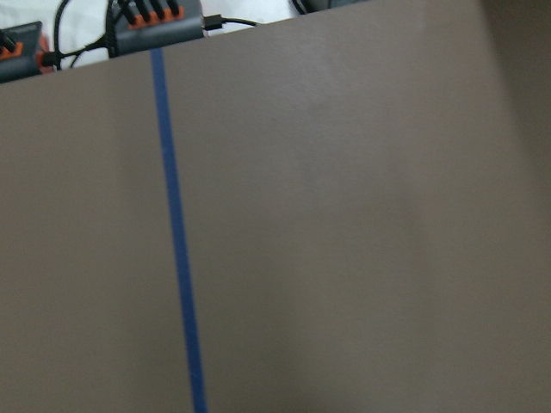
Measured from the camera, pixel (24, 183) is 13.2 inches away.
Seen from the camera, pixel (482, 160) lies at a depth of 11.8 inches.
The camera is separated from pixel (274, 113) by 12.6 inches.
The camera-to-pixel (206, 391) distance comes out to 11.9 inches.
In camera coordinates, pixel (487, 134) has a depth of 11.8 inches.
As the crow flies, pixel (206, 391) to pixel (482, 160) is 10.7 inches.
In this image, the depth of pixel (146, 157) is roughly 12.9 inches.
